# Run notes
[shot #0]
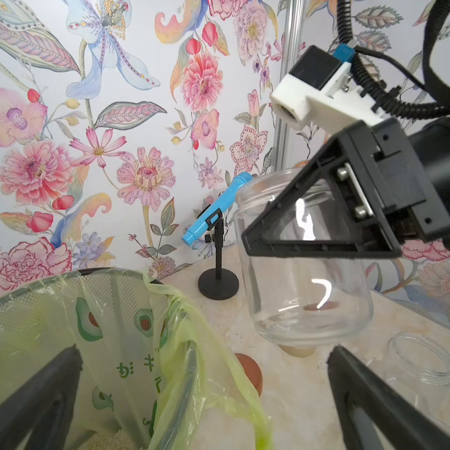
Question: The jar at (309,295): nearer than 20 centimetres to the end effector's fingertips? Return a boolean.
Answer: True

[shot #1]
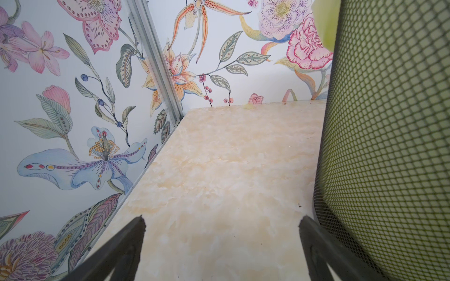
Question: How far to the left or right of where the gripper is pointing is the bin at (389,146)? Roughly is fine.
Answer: Right: 11 centimetres

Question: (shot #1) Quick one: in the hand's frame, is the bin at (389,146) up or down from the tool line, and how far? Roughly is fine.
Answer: Up: 4 centimetres

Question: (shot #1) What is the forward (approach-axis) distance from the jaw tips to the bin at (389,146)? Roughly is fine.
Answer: 3 centimetres

